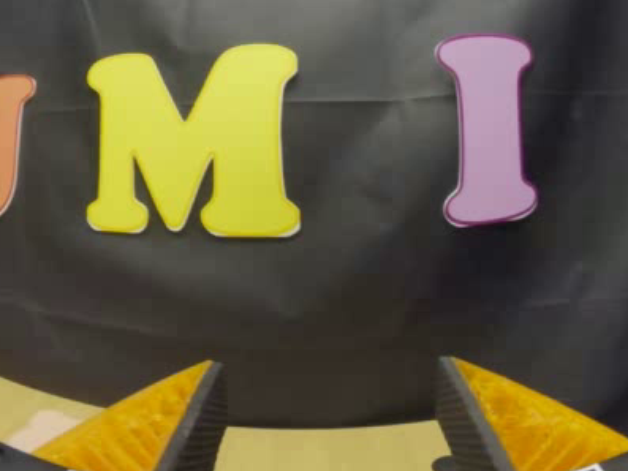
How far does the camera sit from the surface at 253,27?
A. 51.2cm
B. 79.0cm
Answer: B. 79.0cm
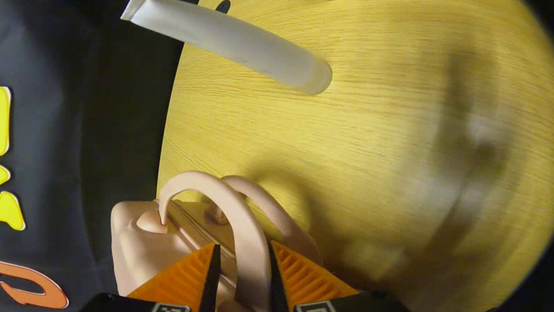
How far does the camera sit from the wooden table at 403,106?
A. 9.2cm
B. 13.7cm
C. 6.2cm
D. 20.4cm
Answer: B. 13.7cm
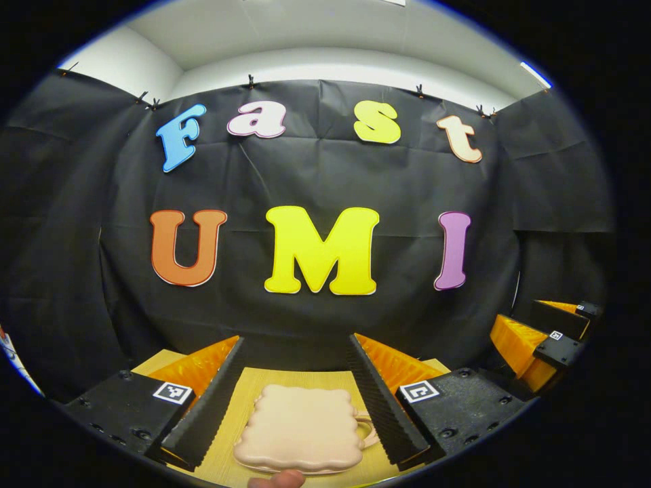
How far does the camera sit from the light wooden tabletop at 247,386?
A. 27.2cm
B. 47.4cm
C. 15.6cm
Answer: B. 47.4cm
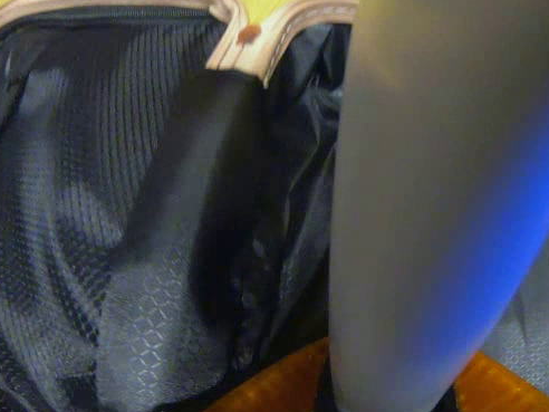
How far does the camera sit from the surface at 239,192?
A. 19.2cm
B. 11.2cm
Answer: B. 11.2cm
